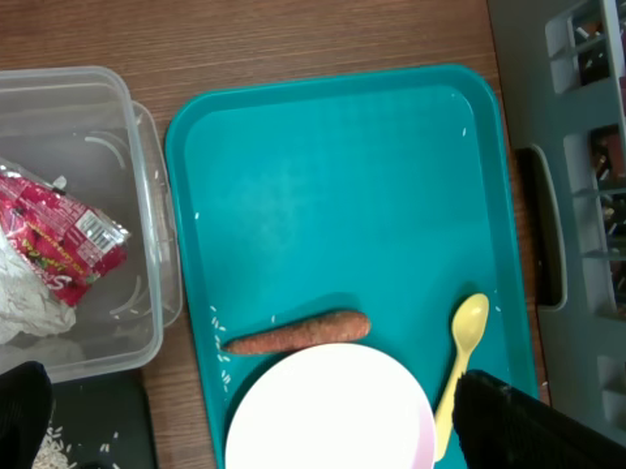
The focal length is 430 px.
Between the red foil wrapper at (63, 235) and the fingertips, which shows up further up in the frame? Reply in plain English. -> In the frame, the red foil wrapper at (63, 235) appears further up.
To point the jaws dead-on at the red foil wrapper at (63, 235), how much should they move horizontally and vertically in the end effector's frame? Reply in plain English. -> The sideways and vertical offset from the gripper's axis to the red foil wrapper at (63, 235) is 14.5cm left and 6.7cm down.
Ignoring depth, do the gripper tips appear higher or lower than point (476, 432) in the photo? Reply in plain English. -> In the photo, the gripper tips appear higher than point (476, 432).
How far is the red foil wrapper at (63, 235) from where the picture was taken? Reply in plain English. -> Somewhere near 31.8cm.
